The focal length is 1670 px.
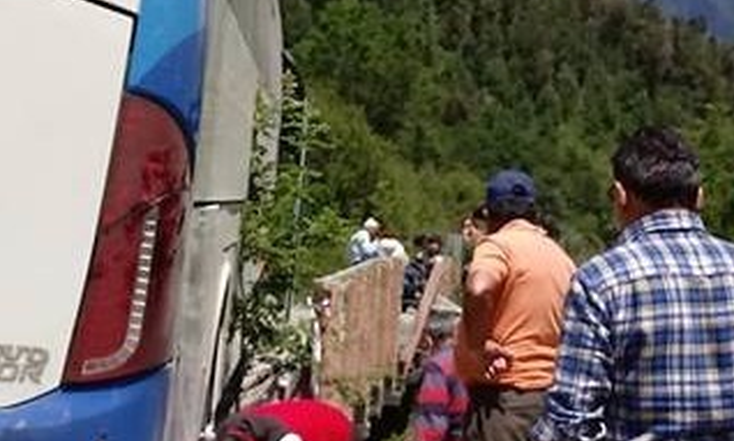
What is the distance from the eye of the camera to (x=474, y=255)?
6256 mm

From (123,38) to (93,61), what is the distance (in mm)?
122

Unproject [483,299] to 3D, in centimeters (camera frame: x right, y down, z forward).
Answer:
(42, 29, 610)

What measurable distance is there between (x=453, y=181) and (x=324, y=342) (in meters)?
43.4

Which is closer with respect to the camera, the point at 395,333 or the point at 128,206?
the point at 128,206

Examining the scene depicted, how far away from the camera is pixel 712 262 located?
3999 mm

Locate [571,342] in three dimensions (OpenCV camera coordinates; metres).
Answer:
(0.47, 0.29, 3.92)

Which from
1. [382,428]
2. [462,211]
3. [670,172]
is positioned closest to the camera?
[670,172]

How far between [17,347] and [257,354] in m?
7.66

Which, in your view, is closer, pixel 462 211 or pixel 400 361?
pixel 400 361

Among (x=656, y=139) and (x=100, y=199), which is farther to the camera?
(x=100, y=199)

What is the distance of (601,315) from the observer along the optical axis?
12.8 feet

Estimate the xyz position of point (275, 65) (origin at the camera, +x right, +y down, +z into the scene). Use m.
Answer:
(-0.71, -1.20, 13.09)

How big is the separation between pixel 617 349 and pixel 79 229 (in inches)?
84.2

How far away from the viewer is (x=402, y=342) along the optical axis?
2134 cm

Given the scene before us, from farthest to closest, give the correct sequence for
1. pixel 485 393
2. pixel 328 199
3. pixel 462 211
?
pixel 462 211
pixel 328 199
pixel 485 393

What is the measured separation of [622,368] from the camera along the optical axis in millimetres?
3941

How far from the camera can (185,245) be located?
591cm

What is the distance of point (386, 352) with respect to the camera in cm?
1977

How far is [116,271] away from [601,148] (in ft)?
241

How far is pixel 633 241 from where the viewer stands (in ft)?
13.2

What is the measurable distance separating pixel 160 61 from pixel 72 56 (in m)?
0.28

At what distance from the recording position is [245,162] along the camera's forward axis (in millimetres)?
9722
